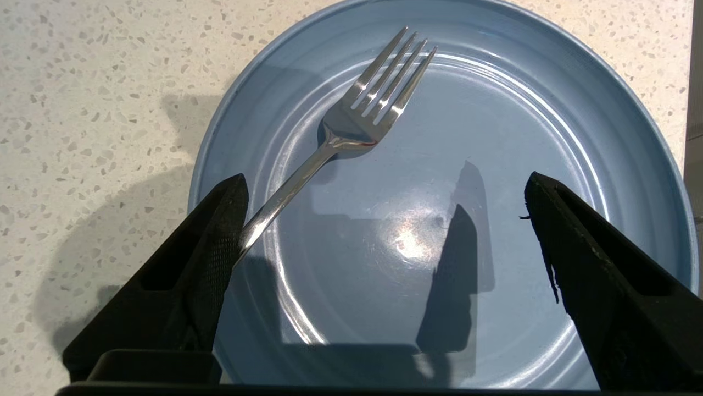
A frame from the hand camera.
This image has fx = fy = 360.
depth of the spot at (x=648, y=87)
Measure in cm. Tell me briefly. -> 18.1 centimetres or so.
depth of the spot at (x=191, y=287)
Measure in cm. Tell me briefly. -> 7.5 centimetres or so.
depth of the spot at (x=221, y=240)
Measure in cm. Tell me briefly. -> 9.3 centimetres or so.
